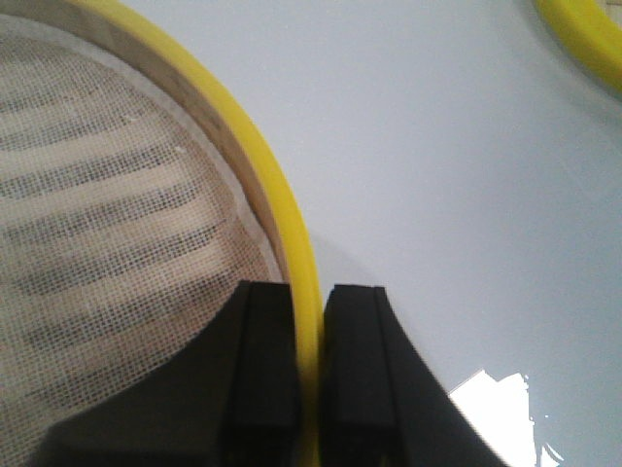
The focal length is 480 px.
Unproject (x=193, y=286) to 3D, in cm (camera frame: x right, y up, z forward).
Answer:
(-3.6, -2.3, 14.8)

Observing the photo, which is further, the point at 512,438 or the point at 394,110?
the point at 394,110

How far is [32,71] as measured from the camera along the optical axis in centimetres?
15.7

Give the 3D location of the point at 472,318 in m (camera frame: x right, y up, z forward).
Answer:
(0.075, -0.050, 0.223)

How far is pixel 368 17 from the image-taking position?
0.266m

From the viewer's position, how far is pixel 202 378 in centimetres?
7.6

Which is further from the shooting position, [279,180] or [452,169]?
[452,169]

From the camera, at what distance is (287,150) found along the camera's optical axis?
0.793ft

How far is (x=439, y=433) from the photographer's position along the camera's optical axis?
2.76 inches

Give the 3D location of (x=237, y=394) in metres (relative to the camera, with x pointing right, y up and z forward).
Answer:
(-0.012, -0.029, 0.076)

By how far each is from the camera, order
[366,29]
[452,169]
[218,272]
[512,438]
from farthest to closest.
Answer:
[366,29] > [452,169] > [512,438] > [218,272]

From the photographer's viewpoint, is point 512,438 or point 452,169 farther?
point 452,169

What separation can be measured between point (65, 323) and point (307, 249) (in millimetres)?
81

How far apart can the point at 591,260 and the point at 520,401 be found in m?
0.077

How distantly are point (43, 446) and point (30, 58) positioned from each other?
136 mm

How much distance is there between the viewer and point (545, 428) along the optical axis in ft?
0.694

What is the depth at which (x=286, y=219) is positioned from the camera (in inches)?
4.42

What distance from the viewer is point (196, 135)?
15.4cm

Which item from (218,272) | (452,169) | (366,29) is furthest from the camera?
(366,29)

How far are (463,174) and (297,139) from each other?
8.6 centimetres

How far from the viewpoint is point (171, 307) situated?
145 mm

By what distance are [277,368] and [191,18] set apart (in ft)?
0.749

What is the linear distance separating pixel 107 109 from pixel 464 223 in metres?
0.167
